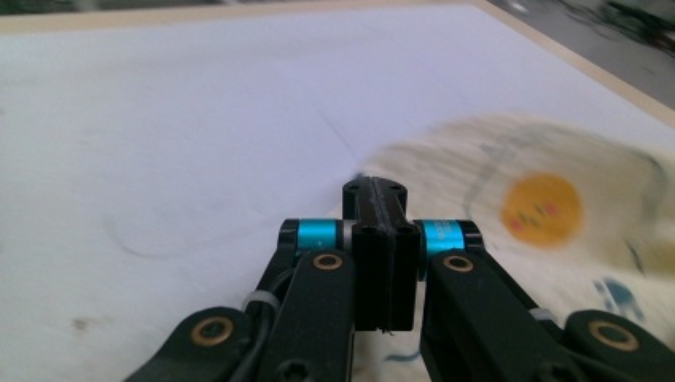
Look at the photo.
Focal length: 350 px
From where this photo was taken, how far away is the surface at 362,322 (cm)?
8.0 centimetres.
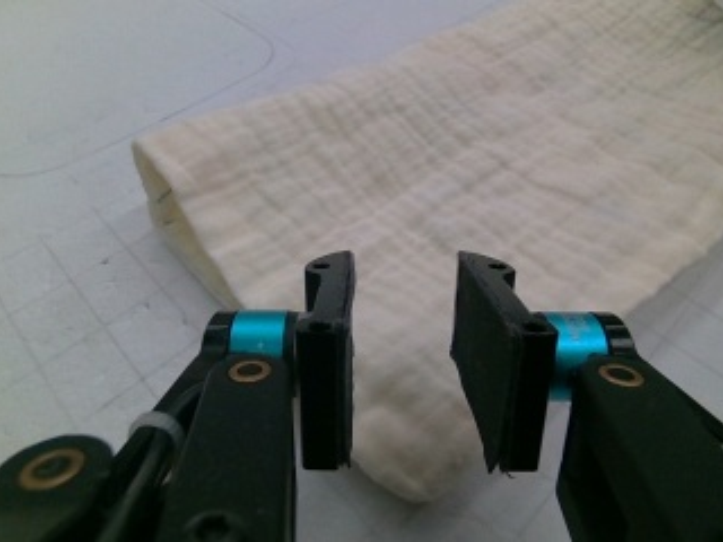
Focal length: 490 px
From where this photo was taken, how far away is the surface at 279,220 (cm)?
16.5 centimetres.
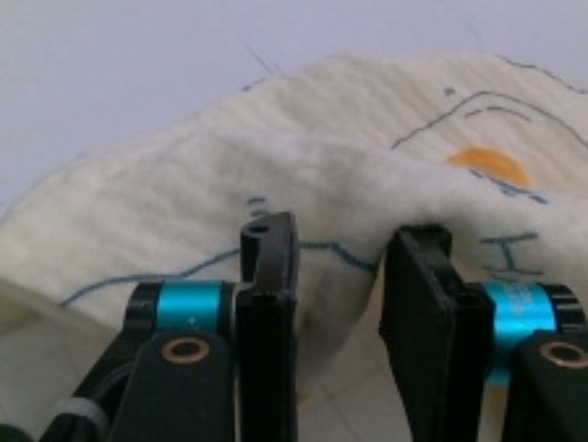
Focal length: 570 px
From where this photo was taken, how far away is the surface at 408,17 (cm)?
31.2 centimetres.
